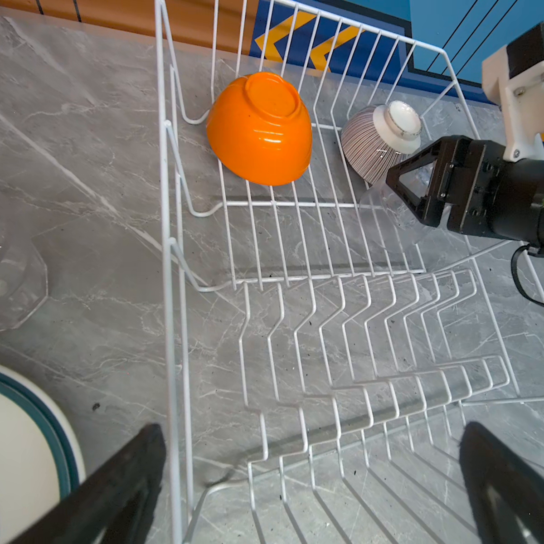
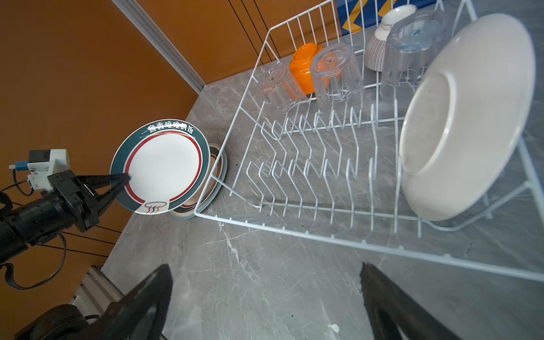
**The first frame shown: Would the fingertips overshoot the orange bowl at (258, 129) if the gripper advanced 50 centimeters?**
yes

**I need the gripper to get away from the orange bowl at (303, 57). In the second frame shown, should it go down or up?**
down

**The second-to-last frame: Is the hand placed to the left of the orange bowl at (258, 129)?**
no

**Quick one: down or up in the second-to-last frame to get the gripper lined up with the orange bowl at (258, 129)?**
up

